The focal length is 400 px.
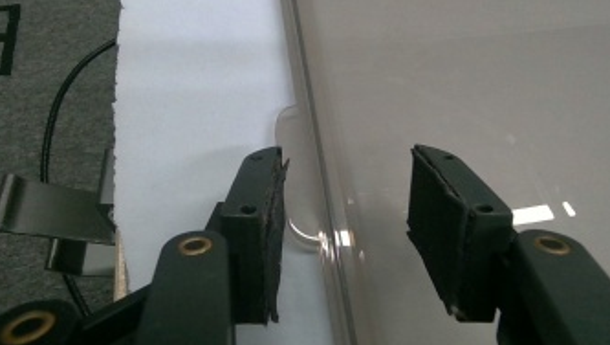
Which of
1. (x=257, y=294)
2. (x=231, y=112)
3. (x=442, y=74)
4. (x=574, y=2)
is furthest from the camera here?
(x=574, y=2)

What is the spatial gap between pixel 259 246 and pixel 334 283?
47mm

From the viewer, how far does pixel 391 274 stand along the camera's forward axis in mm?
105

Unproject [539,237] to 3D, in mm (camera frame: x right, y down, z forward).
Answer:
(41, 11, 68)

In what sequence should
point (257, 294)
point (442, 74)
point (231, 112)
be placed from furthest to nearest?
point (442, 74)
point (231, 112)
point (257, 294)

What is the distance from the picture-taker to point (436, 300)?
0.322 ft

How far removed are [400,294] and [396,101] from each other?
69 mm

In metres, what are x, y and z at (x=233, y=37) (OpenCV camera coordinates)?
(-0.025, -0.048, 0.140)

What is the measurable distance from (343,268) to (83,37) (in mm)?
970

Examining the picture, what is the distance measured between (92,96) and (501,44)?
2.758 ft

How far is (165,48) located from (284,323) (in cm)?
9.5

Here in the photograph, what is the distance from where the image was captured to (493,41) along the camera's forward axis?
0.547 feet

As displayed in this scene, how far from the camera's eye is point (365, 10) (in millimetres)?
159

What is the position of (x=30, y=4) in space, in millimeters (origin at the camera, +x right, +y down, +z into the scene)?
(-621, -379, 884)

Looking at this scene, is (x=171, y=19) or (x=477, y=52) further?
(x=477, y=52)

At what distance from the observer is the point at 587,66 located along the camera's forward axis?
0.562 feet

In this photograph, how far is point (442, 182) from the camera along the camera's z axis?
80 millimetres

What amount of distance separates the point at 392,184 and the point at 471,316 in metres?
0.051

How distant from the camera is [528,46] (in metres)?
0.169

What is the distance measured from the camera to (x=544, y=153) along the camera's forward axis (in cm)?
14.4

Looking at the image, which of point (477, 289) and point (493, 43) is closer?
point (477, 289)

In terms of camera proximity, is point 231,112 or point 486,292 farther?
point 231,112

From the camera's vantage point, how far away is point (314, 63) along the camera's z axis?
0.463 ft
